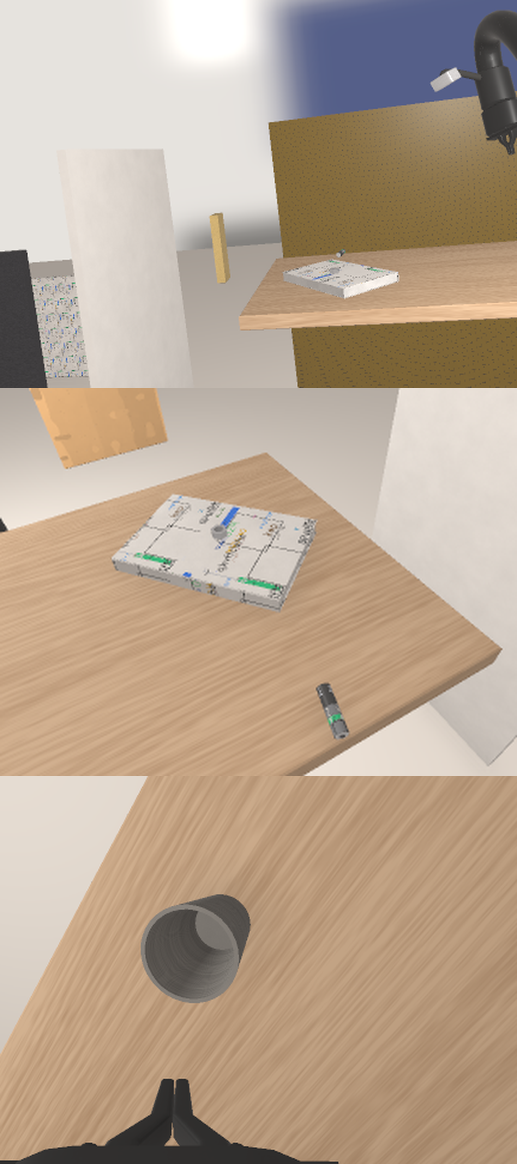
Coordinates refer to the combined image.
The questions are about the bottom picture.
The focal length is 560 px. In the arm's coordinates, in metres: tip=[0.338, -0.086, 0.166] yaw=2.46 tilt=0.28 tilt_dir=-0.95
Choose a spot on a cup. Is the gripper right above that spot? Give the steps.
Cup: pixel (195, 948)
Where the gripper would land: (285, 915)
Offset right in the picture: about -0.064 m
Offset up in the picture: about -0.025 m
Picture right, in the arm's axes = (cos(yaw), sin(yaw)) = (cos(2.46), sin(2.46)) = (-0.777, 0.630)
Picture up, in the arm's axes = (-sin(yaw), cos(yaw)) = (-0.630, -0.777)
Move = offset right * picture right + offset up * picture up = -0.064 * (-0.777, 0.630) + (-0.025) * (-0.630, -0.777) = (0.065, -0.021) m
Target = tip + move = (0.338, -0.086) + (0.065, -0.021) = (0.403, -0.107) m
Distance to move = sqrt(0.065^2 + (-0.021)^2) = 0.068 m
Lined up (within 0.02 m)? 0.068 >= 0.02, so no
